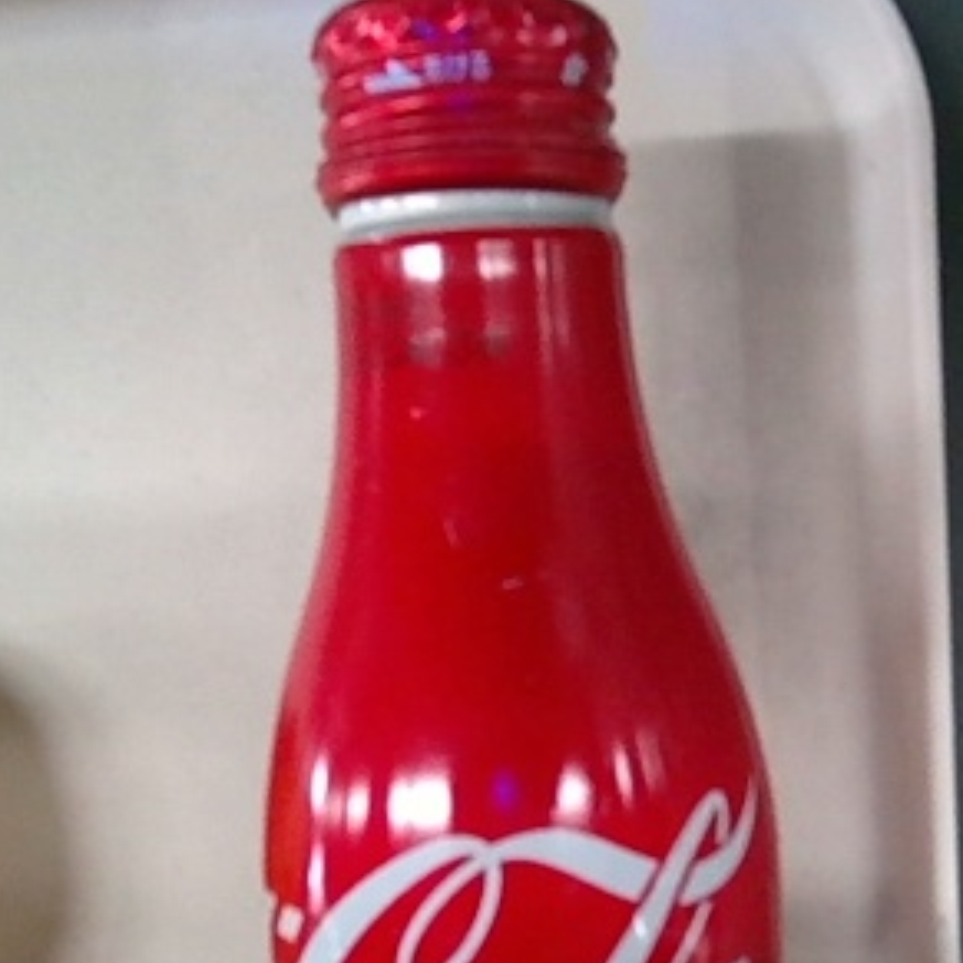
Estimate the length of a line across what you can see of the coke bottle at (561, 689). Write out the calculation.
Real size ≈ 4.1 cm
Edge pixels: (286, 689), (739, 689)
Apparent size = 739 - 286 = 453 px
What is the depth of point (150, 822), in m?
0.185
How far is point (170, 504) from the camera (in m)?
0.179
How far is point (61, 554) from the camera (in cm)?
18.2
